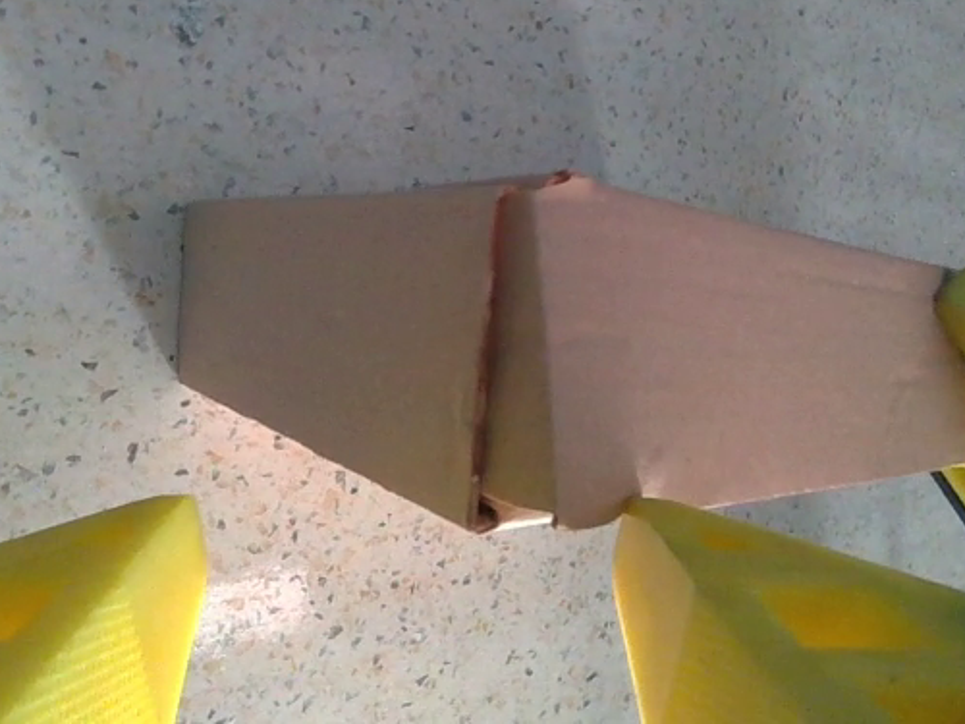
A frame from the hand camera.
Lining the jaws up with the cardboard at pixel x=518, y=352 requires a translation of 1 in right and 1 in up.
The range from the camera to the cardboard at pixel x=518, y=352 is 3 in.
